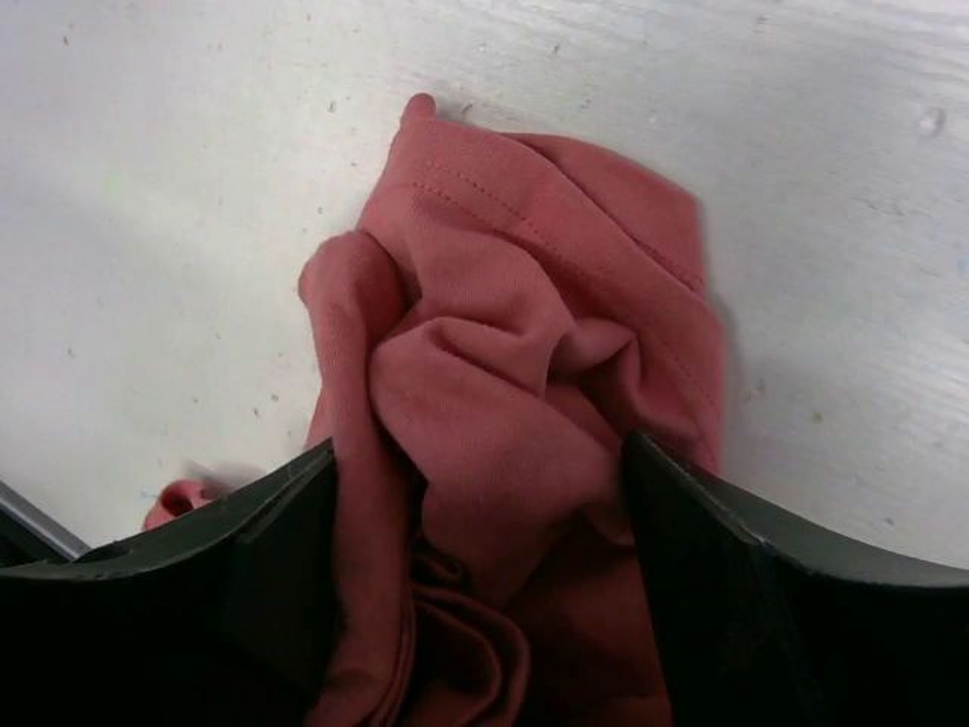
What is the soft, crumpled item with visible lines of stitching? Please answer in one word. Cloth
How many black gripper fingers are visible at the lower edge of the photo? There are two black gripper fingers visible.
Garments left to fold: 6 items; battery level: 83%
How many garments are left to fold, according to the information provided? 6 items
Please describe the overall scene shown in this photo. A crumpled, reddish-pink piece of fabric with stitched seams lies on a pale, worn surface marked with small specks. Two dark gripper fingers extend into view from the lower left and lower right, on either side of part of the fabric.
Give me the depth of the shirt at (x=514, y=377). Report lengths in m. Somewhere near 0.124 meters.
